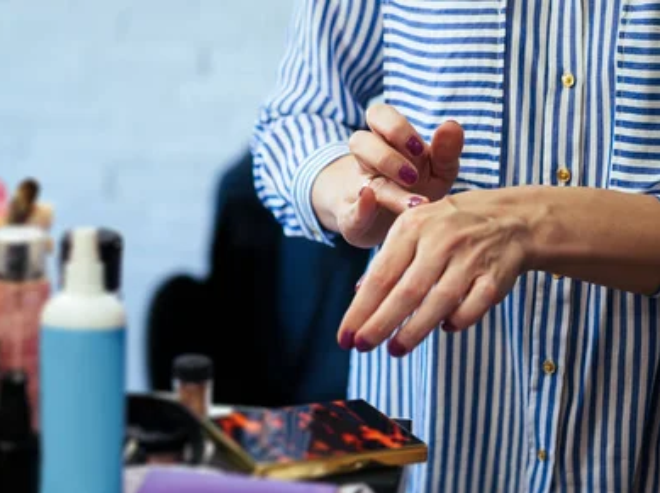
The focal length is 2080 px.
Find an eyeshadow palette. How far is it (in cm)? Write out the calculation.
Pixel: (313, 439)
Endpoints: (211, 436), (425, 444)
Span in pixels = sqrt((425 - 211)^2 + (444 - 436)^2) = 214 px
Physical span: about 15.1 cm
Depth = focal length * physical span / span in pixels = 2080 * 15.1 / 214 = 146.8 cm
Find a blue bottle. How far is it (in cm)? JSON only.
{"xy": [83, 388], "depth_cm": 133.4}
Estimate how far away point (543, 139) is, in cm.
173.4
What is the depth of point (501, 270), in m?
1.520
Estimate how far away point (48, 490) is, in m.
1.357
